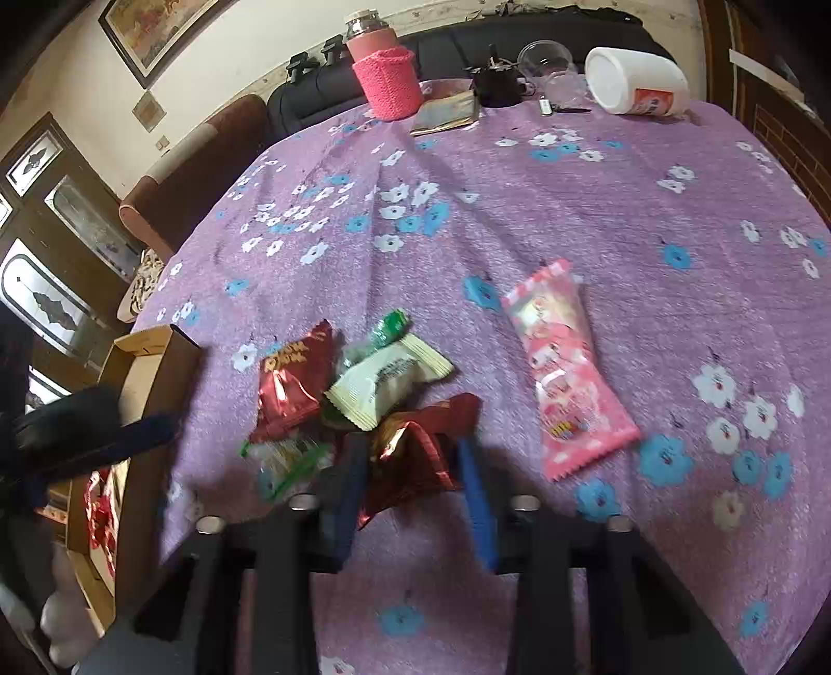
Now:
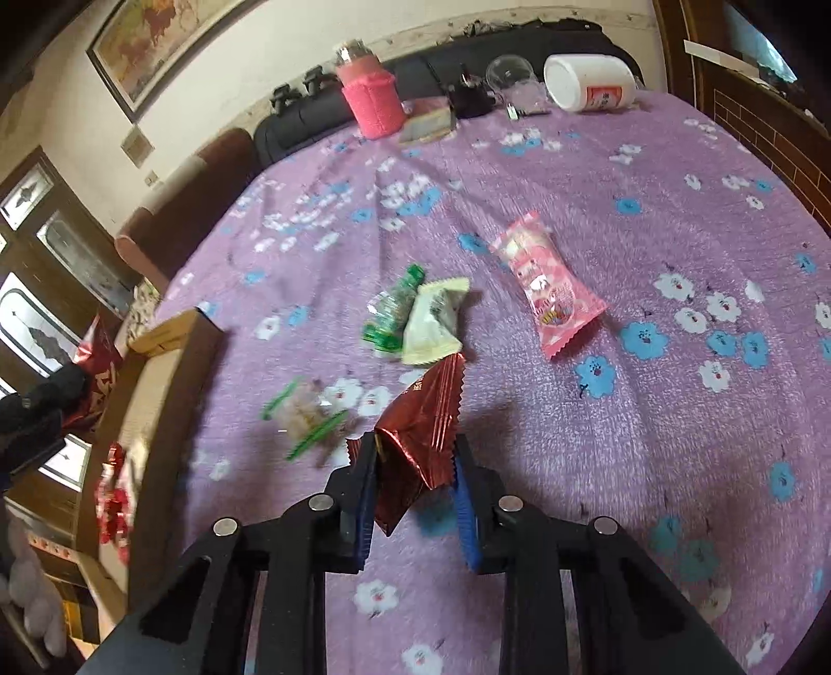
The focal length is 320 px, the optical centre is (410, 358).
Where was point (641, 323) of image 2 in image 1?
[667, 437]
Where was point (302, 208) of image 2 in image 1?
[297, 201]
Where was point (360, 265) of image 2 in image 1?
[346, 295]
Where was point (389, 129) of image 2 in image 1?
[403, 112]
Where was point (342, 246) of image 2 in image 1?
[329, 264]
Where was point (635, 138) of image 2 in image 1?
[686, 159]
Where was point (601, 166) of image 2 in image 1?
[648, 193]
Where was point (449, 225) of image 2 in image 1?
[455, 260]
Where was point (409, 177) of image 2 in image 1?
[415, 181]
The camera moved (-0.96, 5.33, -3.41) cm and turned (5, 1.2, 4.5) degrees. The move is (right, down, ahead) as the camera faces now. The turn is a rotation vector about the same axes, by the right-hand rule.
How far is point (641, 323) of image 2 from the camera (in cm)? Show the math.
Same point in image 1: (667, 437)
Lens distortion: too large to triangulate
Estimated depth ≈ 13.7 cm
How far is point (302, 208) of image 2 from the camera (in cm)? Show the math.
Same point in image 1: (297, 201)
Lens distortion: too large to triangulate
Estimated depth ≈ 36.5 cm
